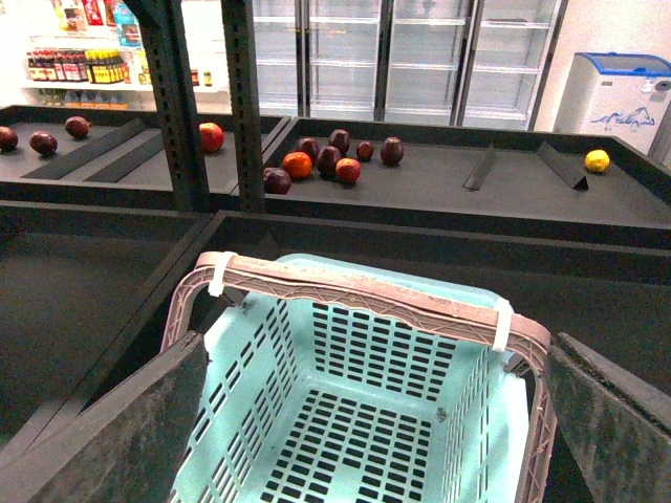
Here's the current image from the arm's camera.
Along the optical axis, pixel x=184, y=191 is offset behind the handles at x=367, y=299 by 0.604 m.
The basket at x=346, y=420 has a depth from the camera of 0.553 m.
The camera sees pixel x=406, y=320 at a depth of 0.285 m.
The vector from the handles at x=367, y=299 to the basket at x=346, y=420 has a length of 0.321 m.
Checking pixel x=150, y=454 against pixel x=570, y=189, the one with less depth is pixel x=150, y=454.
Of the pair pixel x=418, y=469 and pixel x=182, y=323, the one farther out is pixel x=418, y=469.
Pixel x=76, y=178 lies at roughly 1.193 m from the camera.
